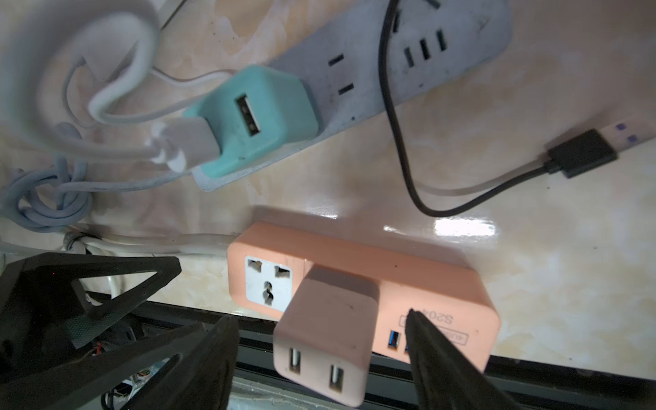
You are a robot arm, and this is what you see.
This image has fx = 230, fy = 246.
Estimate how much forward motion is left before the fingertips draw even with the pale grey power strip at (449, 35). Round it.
approx. 2in
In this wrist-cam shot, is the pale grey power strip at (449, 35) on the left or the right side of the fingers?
right
